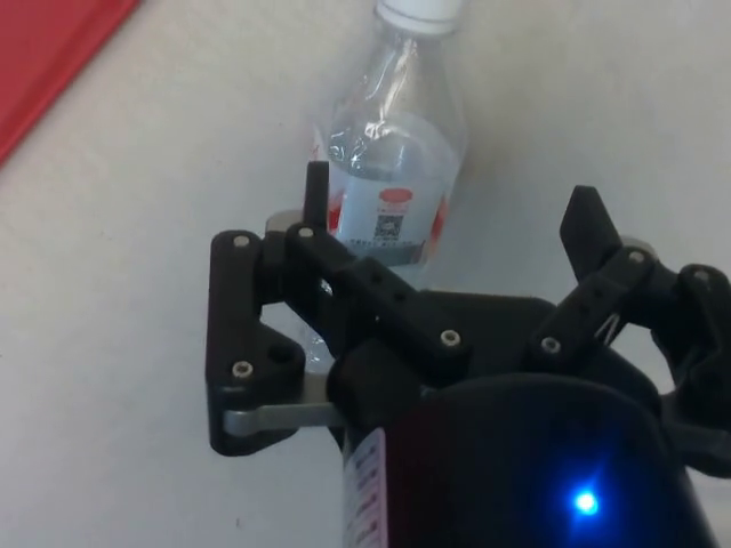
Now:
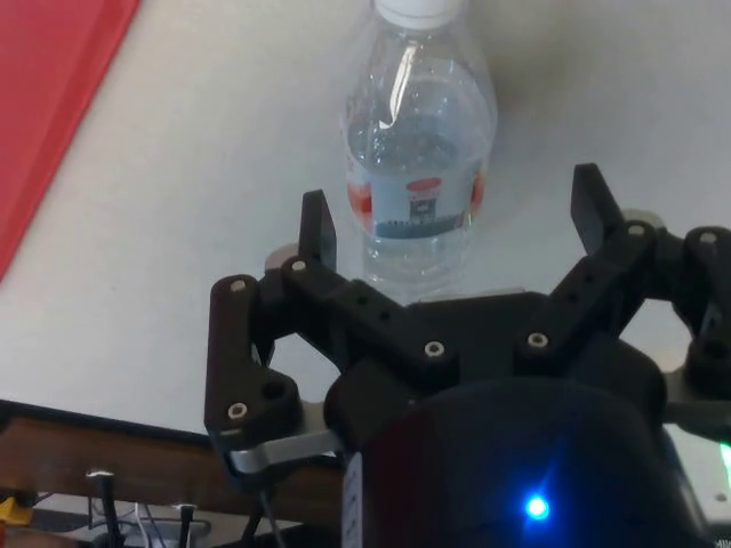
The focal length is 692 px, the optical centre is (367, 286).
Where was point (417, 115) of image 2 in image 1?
[402, 120]
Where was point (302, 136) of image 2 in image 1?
[260, 177]
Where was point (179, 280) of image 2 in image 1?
[76, 348]
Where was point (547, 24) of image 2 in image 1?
[504, 94]
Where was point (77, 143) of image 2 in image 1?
[22, 148]
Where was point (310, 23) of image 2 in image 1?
[299, 52]
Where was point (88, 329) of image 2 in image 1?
out of view
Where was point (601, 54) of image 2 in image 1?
[543, 133]
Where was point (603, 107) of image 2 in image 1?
[538, 191]
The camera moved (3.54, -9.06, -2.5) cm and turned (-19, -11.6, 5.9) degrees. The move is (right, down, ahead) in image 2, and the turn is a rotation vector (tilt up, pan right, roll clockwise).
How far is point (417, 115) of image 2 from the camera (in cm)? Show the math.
In image 1: (402, 120)
Lens distortion: small
Without the rotation = (402, 120) rotated by (19, 11.6, -5.9) degrees = (530, -177)
Shift in y = -177 − 115 = -292 px
Pixels from centre = -177 − 286 = -463 px
Depth = (focal length × move down − pixels from centre × move ahead) / shift = (692 × (-9.06) − (-463) × (-2.5)) / (-292) = (-6269.52 − 1157.5) / (-292) = -7427.02 / (-292) = 25.4 cm
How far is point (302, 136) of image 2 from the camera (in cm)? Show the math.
In image 1: (260, 177)
Lens distortion: small
Without the rotation = (260, 177) rotated by (19, 11.6, -5.9) degrees = (373, -72)
Shift in y = -72 − 136 = -208 px
Pixels from centre = -72 − 286 = -358 px
Depth = (focal length × move down − pixels from centre × move ahead) / shift = (692 × (-9.06) − (-358) × (-2.5)) / (-208) = (-6269.52 − 895) / (-208) = -7164.52 / (-208) = 34.4 cm
